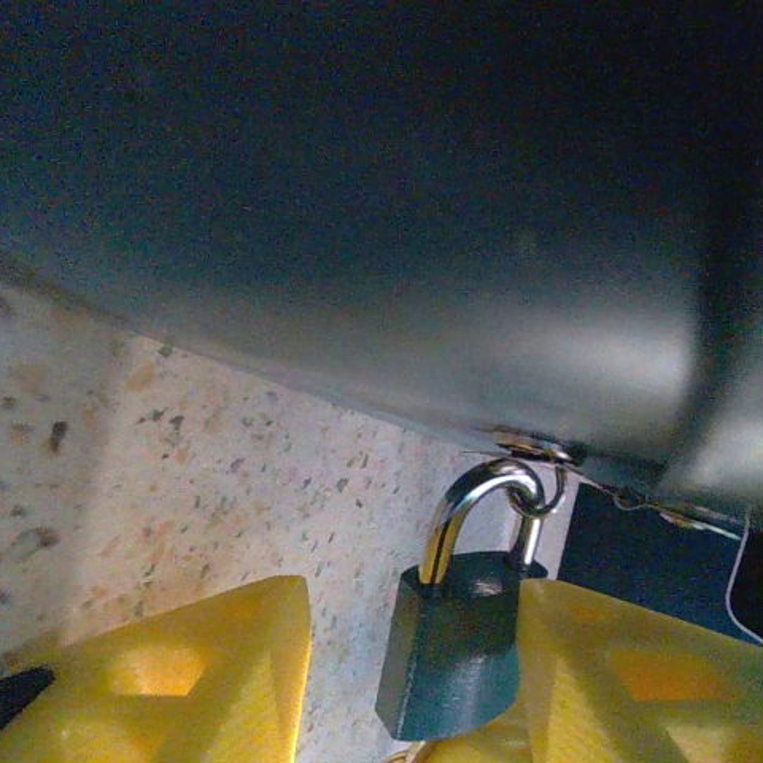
the tiny silvery-shackled padlock at (x=452, y=676) vertical displacement from TCP boresight, wrist camera: 1.1 centimetres down
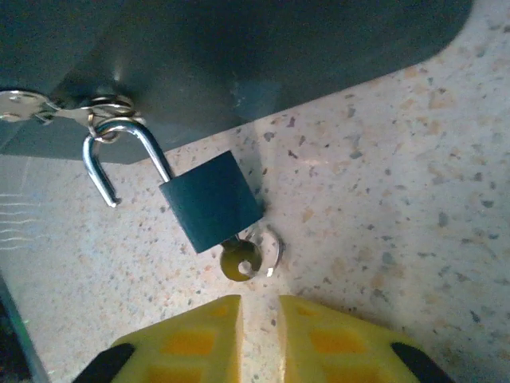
the padlock at (x=213, y=203) vertical displacement from TCP boresight, wrist camera: 2.8 centimetres up
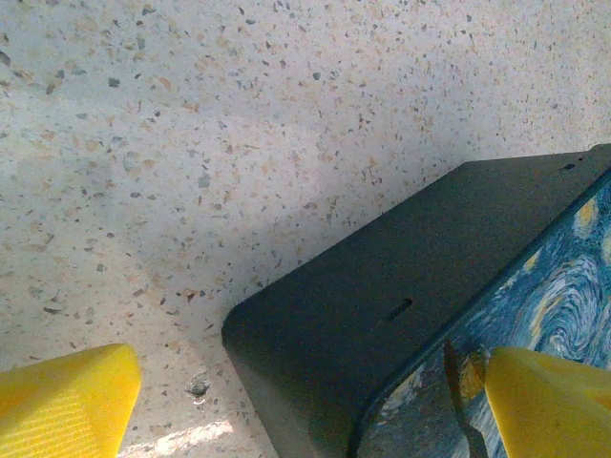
the starry-print dark-blue tin box at (x=493, y=258) vertical displacement from TCP boresight, wrist camera: 1.9 centimetres up
